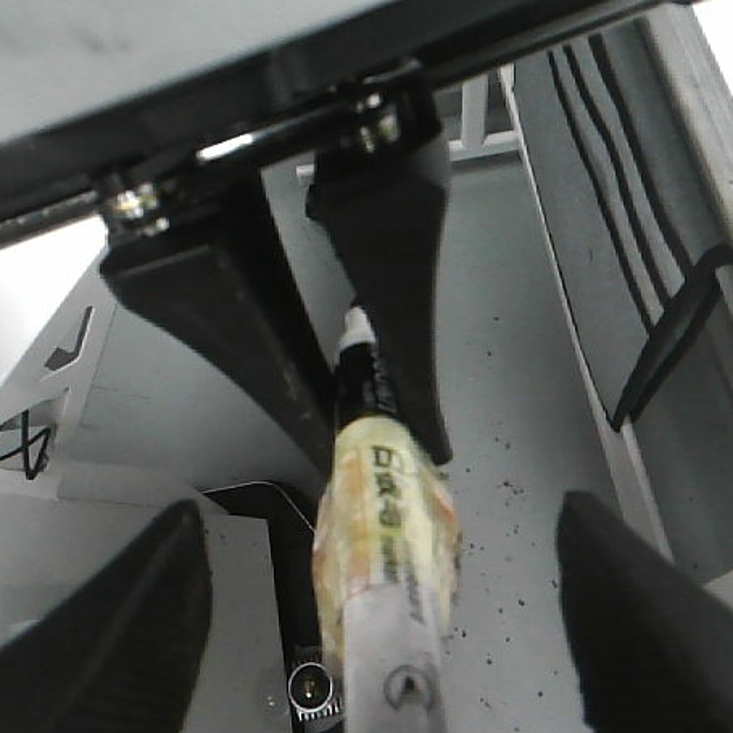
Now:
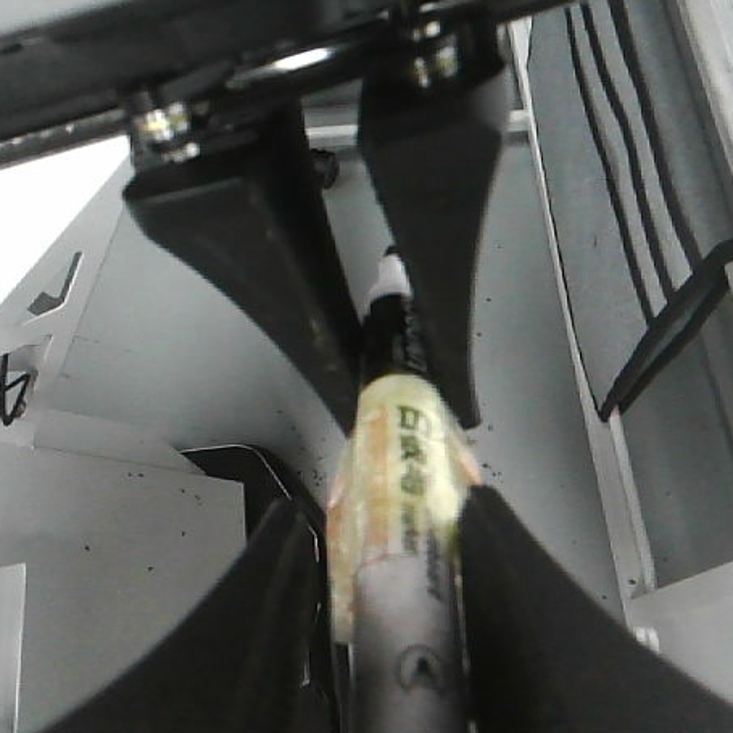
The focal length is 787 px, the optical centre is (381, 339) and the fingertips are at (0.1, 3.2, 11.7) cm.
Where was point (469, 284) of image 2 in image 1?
[429, 330]
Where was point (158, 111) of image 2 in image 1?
[129, 192]
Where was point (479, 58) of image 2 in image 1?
[418, 123]
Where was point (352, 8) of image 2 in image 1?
[299, 89]
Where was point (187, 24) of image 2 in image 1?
[152, 114]
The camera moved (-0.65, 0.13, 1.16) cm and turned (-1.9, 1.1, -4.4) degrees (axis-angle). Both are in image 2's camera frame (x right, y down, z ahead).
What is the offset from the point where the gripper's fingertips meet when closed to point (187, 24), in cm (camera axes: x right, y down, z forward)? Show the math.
Same point in image 1: (152, 114)
Lens distortion: small
Corrected for the turn = (152, 114) rotated by (1.9, -1.1, 4.4) degrees = (152, 66)
Shift in y = 66 - 24 = 42 px
Pixels from centre = 66 - 339 = -273 px
Depth = (focal length × move down - pixels from centre × move ahead) / shift = (787 × 0.13 - (-273) × 1.16) / 42 = (102.31 - (-316.68)) / 42 = 418.99 / 42 = 10.0 cm
Right of the camera = (x - centre x) × depth / focal length = (187 - 381) × 10.0 / 787 = -2.5 cm
Down from the camera = (y - centre y) × depth / focal length = (24 - 339) × 10.0 / 787 = -4.0 cm
From the fingertips = (right, down, depth) - fingertips = (-2.5, -4.0, 10.0) - (0.1, 3.2, 11.7) = (-2.6, -7.2, -1.7) cm
Between the fingers? no
